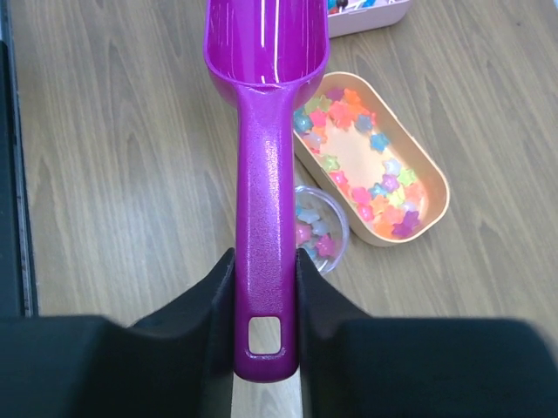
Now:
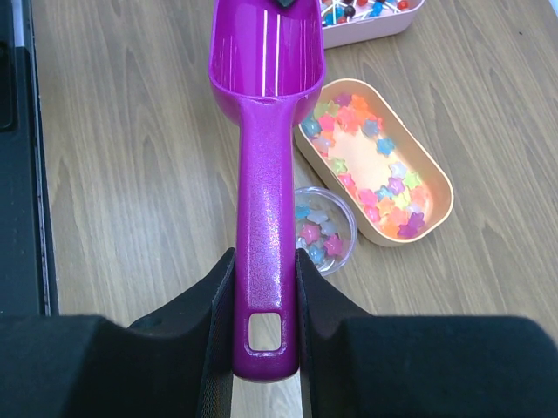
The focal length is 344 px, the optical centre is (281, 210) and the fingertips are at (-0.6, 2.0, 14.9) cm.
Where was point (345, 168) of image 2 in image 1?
[338, 165]
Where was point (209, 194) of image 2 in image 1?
[197, 194]
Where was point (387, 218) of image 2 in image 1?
[381, 216]
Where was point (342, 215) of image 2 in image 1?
[334, 214]
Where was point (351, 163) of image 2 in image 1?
[344, 160]
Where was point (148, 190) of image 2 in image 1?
[133, 189]
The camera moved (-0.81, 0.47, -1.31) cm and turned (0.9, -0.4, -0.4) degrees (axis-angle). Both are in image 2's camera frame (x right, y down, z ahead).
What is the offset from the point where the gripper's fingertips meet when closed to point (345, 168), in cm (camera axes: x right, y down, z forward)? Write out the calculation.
In image 1: (338, 165)
Lens distortion: small
Without the rotation = (338, 165) rotated by (-0.9, 0.4, 0.4) degrees = (341, 171)
Shift in x = 341 - 345 = -4 px, too small to triangulate
Depth by eye ≈ 39.0 cm
Right of the camera = (x - centre x) × depth / focal length = (345 - 281) × 39.0 / 344 = 7.3 cm
Down from the camera = (y - centre y) × depth / focal length = (168 - 210) × 39.0 / 344 = -4.8 cm
From the fingertips = (right, down, depth) - fingertips = (7.3, -4.8, 39.0) - (-0.6, 2.0, 14.9) = (7.9, -6.8, 24.1) cm
If I closed now, would that point be between the fingertips? no
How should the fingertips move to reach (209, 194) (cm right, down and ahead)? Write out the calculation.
In image 1: (197, 194)
Lens distortion: small
Without the rotation = (197, 194) rotated by (-0.9, 0.4, 0.4) degrees = (200, 199)
Shift in x = 200 - 209 = -9 px, too small to triangulate
Depth by eye ≈ 37.4 cm
Right of the camera = (x - centre x) × depth / focal length = (209 - 281) × 37.4 / 344 = -7.8 cm
Down from the camera = (y - centre y) × depth / focal length = (194 - 210) × 37.4 / 344 = -1.7 cm
From the fingertips = (right, down, depth) - fingertips = (-7.8, -1.7, 37.4) - (-0.6, 2.0, 14.9) = (-7.2, -3.7, 22.5) cm
If I closed now, would that point be between the fingertips? no
